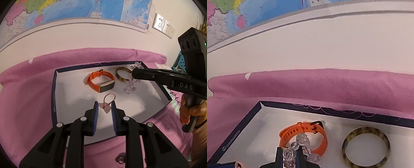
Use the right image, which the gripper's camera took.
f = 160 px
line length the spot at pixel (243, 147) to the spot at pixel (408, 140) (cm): 25.1
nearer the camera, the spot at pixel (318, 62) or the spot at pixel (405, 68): spot at pixel (405, 68)
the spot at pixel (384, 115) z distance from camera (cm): 17.6
